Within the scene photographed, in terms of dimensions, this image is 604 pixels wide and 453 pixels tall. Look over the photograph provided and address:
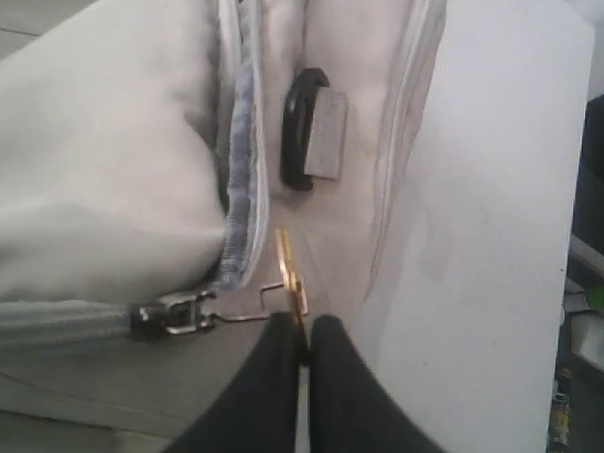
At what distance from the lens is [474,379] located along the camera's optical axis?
1.301ft

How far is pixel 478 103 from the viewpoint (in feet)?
1.634

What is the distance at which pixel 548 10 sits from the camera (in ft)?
1.974

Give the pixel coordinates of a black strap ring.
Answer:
[298,136]

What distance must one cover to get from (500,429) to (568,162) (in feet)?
0.892

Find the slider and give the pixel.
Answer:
(175,316)

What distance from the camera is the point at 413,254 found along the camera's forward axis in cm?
40.9

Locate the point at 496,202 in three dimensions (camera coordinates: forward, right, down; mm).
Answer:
(466, 167, -21)

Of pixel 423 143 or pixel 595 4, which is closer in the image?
pixel 423 143

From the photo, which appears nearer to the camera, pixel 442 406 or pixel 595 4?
pixel 442 406

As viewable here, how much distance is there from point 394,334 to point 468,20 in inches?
13.11

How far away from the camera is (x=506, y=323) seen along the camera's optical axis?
427 mm

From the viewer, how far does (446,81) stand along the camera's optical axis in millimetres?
488

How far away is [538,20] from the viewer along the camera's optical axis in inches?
23.06

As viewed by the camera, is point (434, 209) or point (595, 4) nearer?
point (434, 209)

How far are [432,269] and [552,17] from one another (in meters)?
0.373

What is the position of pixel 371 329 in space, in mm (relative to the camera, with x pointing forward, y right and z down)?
(372, 48, 70)

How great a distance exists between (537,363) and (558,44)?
35.7cm

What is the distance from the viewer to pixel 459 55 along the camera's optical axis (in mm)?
507
